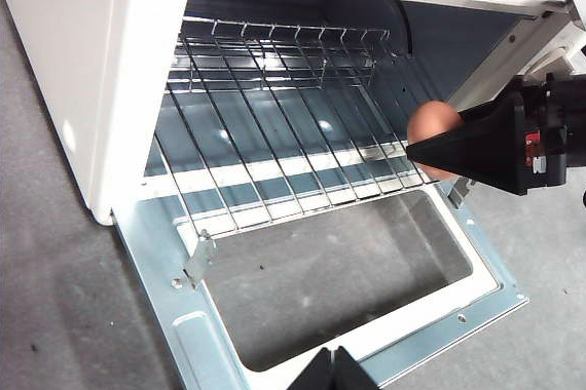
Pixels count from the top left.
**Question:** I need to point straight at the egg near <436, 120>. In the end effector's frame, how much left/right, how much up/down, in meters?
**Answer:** 0.072 m right; 0.039 m up

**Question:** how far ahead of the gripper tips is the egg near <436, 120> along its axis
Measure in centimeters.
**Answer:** ~23.9 cm

